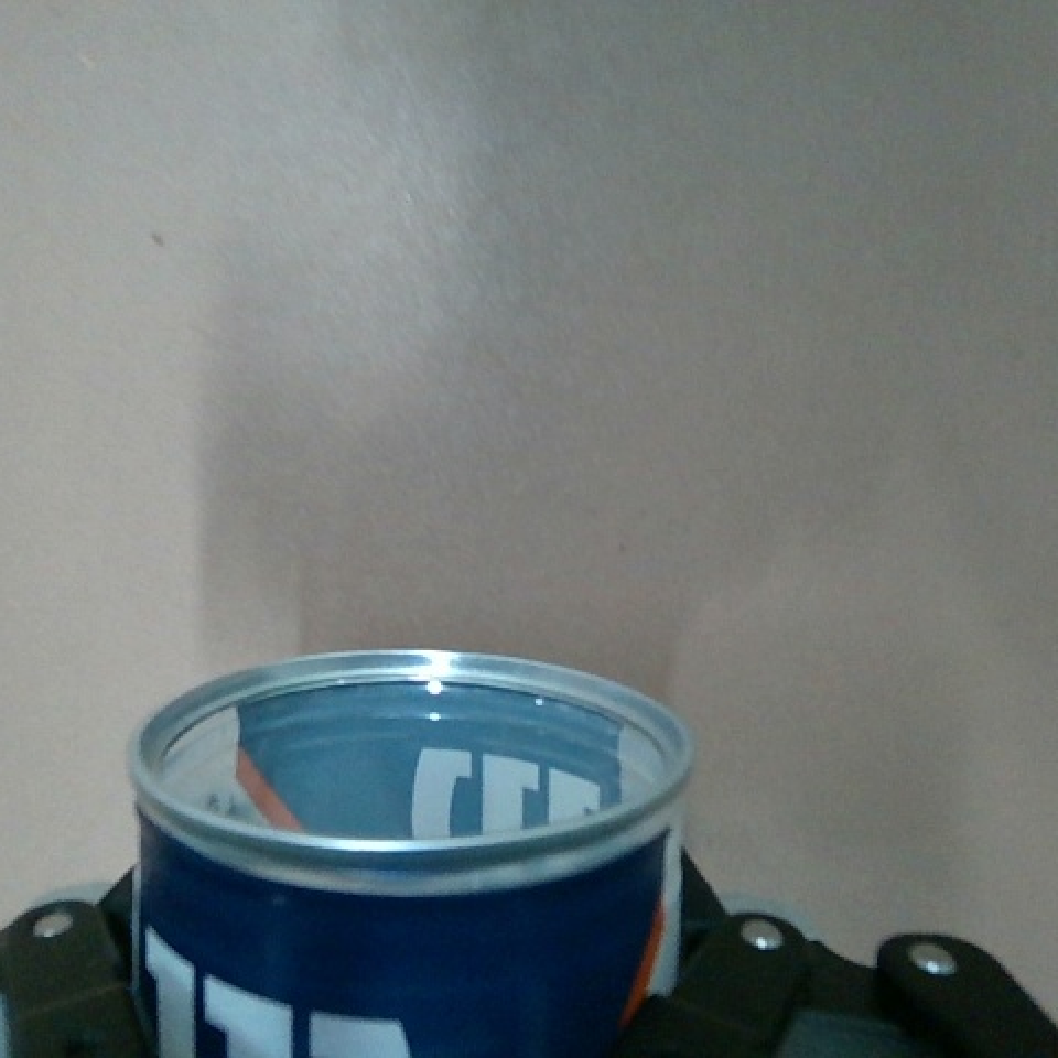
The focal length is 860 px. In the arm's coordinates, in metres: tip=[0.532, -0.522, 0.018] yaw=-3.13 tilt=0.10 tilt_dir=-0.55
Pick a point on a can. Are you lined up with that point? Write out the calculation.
Can: pixel (411, 854)
Where the gripper would land: (446, 814)
Gap right in the image ≈ 0.011 m, ignoring height (the point only appears left of the landing spot because of the viewpoint)
Gap up in the image ≈ 0.035 m, ignoring height (the point only appears below the landing spot because of the viewpoint)
Image right, in the arm's axes = (cos(yaw), sin(yaw)) = (cos(-3.13), sin(-3.13)) = (-1.000, -0.012)
Image up, in the arm's axes = (-sin(yaw), cos(yaw)) = (0.012, -1.000)
Move = gap right · image right + gap up · image up = 0.011 · (-1.000, -0.012) + 0.035 · (0.012, -1.000) = (-0.011, -0.035) m
Goal = tip + move = (0.532, -0.522) + (-0.011, -0.035) = (0.521, -0.557) m
Length of the move = √((-0.011)² + (-0.035)²) = 0.037 m
Lined up (within 0.02 m)? 0.037 ≥ 0.02, so no
